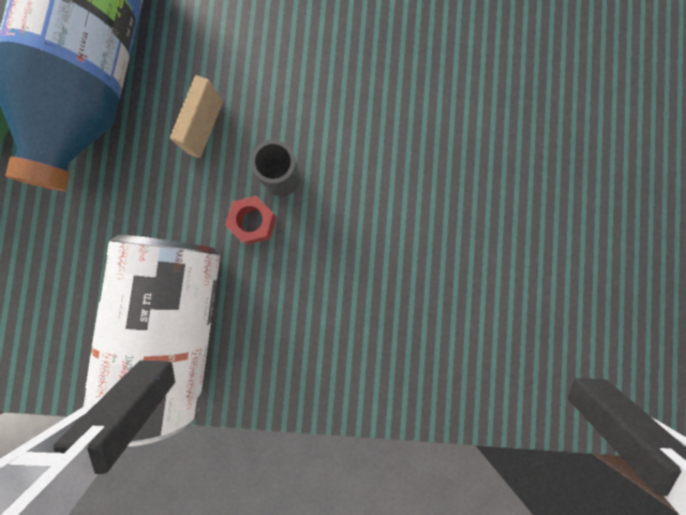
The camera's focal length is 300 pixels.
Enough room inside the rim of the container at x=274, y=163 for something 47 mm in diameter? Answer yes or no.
No.
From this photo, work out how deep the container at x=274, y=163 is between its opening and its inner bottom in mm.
34
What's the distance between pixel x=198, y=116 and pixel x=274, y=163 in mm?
63
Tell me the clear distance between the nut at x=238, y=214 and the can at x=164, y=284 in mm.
17
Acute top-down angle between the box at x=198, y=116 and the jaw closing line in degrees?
73
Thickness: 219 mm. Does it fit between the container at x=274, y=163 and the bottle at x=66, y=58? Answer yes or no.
No.
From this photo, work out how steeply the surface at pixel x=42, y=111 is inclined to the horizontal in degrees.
40
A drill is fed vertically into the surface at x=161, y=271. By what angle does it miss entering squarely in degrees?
25
